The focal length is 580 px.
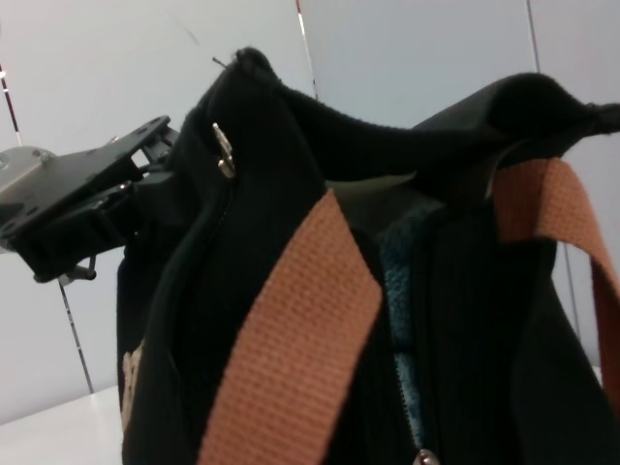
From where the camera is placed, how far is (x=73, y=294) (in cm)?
73.6

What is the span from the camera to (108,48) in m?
0.724

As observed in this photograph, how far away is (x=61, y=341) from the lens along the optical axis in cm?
73.6

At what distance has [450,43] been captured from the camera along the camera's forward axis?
630 millimetres

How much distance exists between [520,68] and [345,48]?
0.286m

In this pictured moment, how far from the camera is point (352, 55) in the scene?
77.8 cm

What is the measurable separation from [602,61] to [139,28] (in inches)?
20.99

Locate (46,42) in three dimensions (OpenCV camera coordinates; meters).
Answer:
(-0.315, -0.224, 0.692)

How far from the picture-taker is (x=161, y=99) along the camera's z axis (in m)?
0.761

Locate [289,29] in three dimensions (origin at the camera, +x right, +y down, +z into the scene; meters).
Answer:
(-0.039, -0.288, 0.832)

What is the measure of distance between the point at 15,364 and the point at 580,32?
0.703 m

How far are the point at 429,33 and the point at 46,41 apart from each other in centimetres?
44.2

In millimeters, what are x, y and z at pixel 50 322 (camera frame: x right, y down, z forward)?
(-327, 109, 728)

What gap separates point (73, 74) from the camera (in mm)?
709

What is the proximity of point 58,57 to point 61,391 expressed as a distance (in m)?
0.409

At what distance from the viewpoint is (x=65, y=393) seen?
0.746m

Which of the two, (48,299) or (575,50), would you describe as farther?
(48,299)

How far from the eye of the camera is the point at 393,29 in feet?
2.292

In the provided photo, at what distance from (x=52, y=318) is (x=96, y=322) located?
5.1 centimetres

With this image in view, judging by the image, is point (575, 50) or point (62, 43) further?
point (62, 43)
